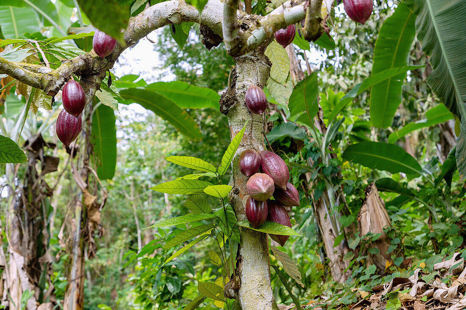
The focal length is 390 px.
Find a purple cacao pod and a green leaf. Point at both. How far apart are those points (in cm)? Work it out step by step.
Purple cacao pod: at (278, 218), depth ~ 153.0 cm
Green leaf: at (368, 85), depth ~ 267.8 cm
Difference across the image ~ 105.1 cm
Depth difference = 267.8 - 153.0 = 114.8 cm
Straight-line distance = sqrt(difference across the image**2 + depth difference**2) = sqrt(105.1**2 + 114.8**2) = 155.6 cm
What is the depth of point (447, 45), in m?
2.134
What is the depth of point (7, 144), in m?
1.722
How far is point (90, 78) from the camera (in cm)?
151.9
